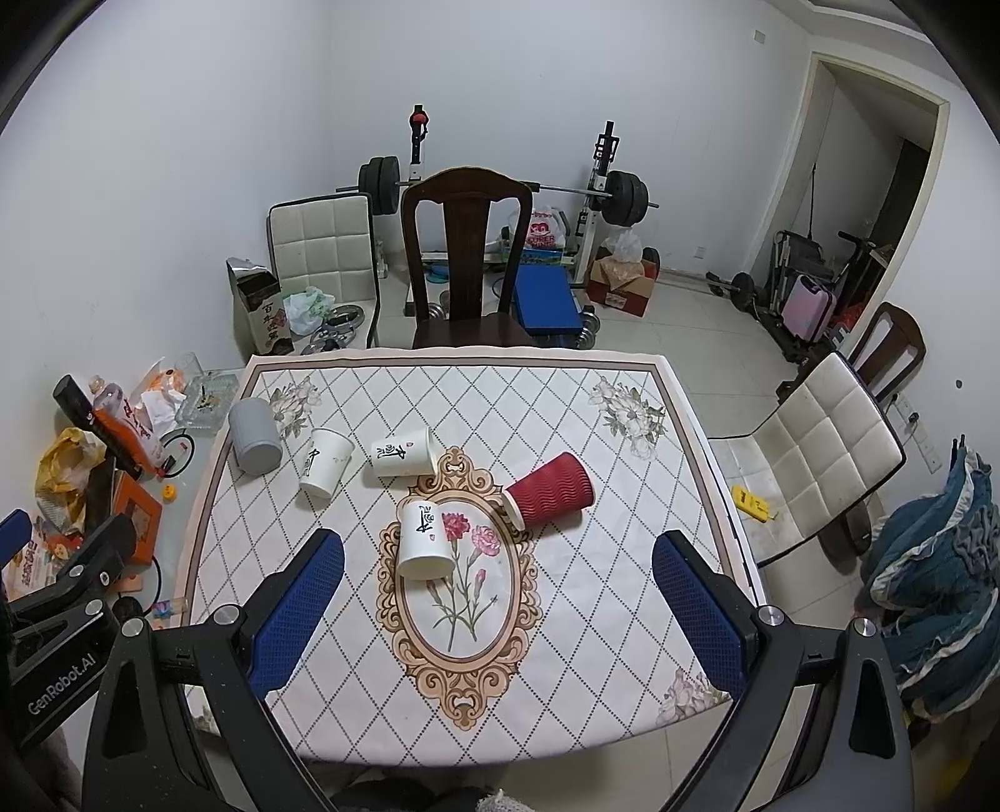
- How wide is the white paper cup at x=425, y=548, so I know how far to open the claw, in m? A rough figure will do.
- 0.06 meters
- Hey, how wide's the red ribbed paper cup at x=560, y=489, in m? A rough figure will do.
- 0.07 meters
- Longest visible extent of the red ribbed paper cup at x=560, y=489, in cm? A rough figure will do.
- 12 centimeters
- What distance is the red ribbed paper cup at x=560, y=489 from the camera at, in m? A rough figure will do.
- 0.50 meters
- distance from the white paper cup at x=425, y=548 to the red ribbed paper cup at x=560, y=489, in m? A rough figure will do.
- 0.19 meters
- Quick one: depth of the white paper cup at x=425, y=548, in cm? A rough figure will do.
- 44 centimeters
